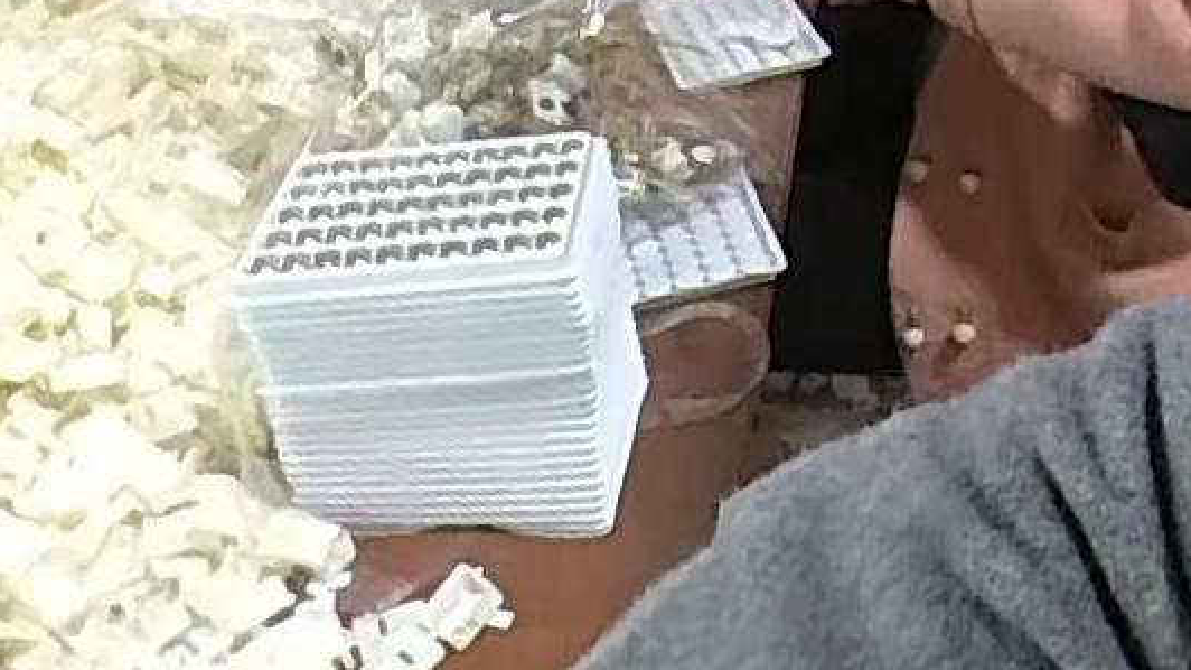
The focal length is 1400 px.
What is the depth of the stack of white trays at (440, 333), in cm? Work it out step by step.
Endpoints: (238, 328), (636, 328)
Physical size ≈ 15.8 cm
Size in pixels = 636 - 238 = 398 px
Distance from the camera = focal length × physical size / size in pixels = 1400 × 15.8 / 398 = 55.6 cm
